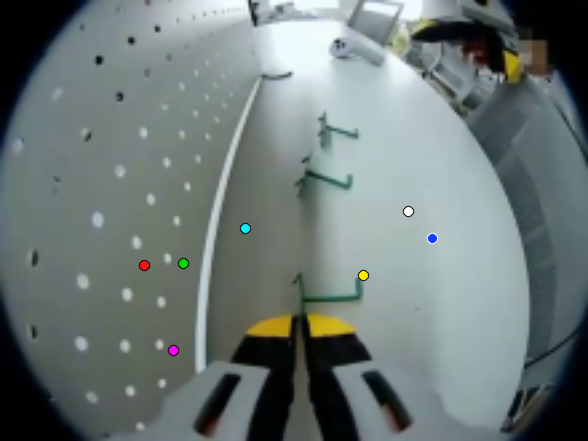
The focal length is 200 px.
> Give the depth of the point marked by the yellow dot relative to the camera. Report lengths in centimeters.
13.0cm
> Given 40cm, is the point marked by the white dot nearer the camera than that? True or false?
true
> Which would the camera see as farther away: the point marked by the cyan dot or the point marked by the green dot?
the point marked by the cyan dot
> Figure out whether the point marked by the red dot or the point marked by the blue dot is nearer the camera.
the point marked by the red dot
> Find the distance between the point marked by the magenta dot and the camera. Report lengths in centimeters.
8.2cm
